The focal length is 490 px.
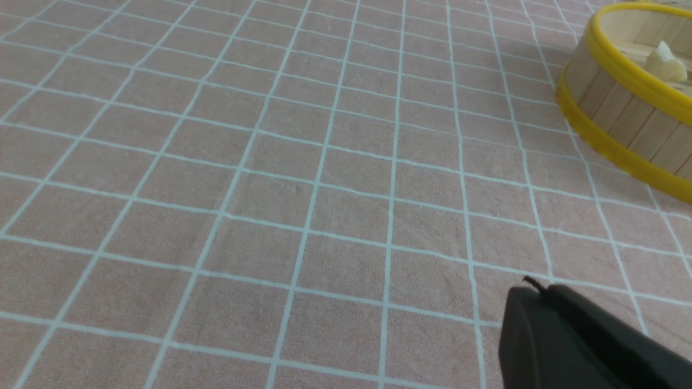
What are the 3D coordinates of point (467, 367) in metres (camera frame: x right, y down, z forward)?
(0.055, 0.078, 0.228)

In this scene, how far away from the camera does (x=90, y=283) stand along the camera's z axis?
8.75 inches

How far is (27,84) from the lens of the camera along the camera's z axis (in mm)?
316

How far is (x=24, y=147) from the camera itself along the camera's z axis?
0.28 m

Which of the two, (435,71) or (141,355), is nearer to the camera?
(141,355)

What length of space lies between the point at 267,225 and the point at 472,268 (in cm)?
11.7

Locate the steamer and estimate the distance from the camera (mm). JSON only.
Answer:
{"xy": [622, 116], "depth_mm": 371}

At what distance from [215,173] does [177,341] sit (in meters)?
0.11

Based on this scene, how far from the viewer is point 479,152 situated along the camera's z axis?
361 millimetres

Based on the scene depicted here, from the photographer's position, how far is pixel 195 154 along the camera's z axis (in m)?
0.30

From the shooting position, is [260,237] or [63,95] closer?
[260,237]

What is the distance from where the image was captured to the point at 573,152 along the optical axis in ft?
1.27

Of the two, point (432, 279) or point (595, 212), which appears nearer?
point (432, 279)

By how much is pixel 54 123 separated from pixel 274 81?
0.15 metres

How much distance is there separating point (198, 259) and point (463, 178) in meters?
0.18

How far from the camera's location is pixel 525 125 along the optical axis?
1.325 feet

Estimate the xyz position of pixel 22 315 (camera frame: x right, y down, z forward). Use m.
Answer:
(-0.137, 0.048, 0.205)

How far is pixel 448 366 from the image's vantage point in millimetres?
227
